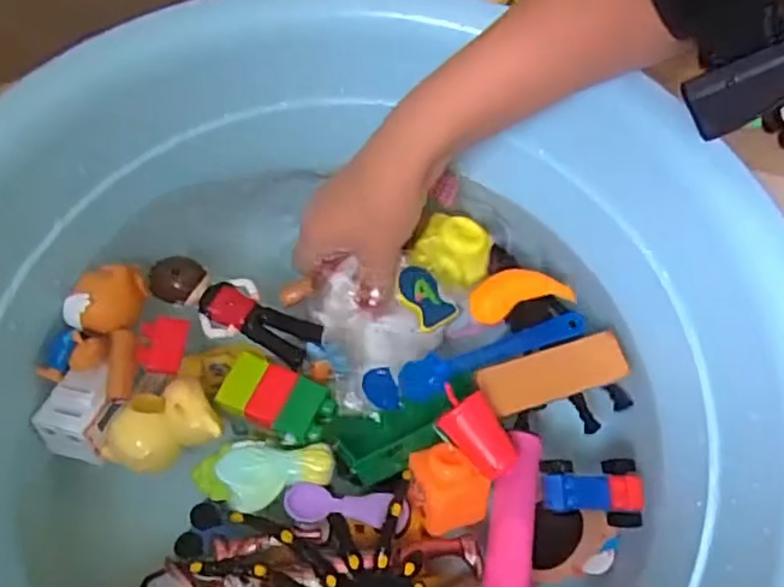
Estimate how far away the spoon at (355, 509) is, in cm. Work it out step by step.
Edges: (282, 501), (389, 511)
Real span across the line of sight: about 5.8 cm
Apparent span = sqrt((389 - 282)^2 + (511 - 501)^2) = 107 px
Focal length: about 690 px
Distance = focal length * real span / apparent span = 690 * 5.8 / 107 = 37.4 cm
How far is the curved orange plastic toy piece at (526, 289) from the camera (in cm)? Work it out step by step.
Edges: (470, 315), (571, 287)
Real span across the line of sight: about 6.4 cm
Apparent span = sqrt((571 - 470)^2 + (315 - 287)^2) = 105 px
Distance = focal length * real span / apparent span = 690 * 6.4 / 105 = 42.1 cm
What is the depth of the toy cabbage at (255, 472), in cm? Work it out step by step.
Edges: (203, 493), (327, 445)
Real span across the line of sight: about 7.4 cm
Apparent span = sqrt((327 - 203)^2 + (493 - 445)^2) = 133 px
Distance = focal length * real span / apparent span = 690 * 7.4 / 133 = 38.4 cm
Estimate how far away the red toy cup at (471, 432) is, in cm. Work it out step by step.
Edges: (445, 384), (508, 471)
Real span across the line of sight: about 5.9 cm
Apparent span = sqrt((508 - 445)^2 + (471 - 384)^2) = 107 px
Distance = focal length * real span / apparent span = 690 * 5.9 / 107 = 38.0 cm
